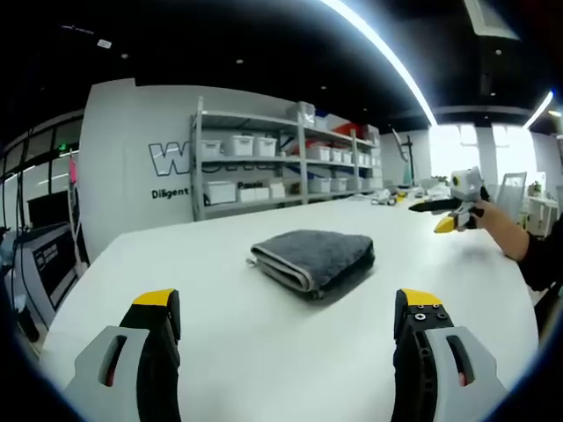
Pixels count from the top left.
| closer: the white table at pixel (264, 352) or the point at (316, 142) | the white table at pixel (264, 352) |
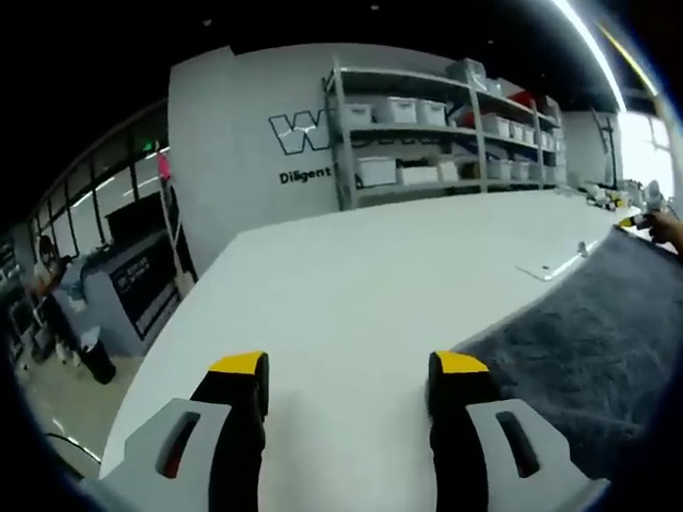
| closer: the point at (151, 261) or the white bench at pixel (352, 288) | the white bench at pixel (352, 288) |
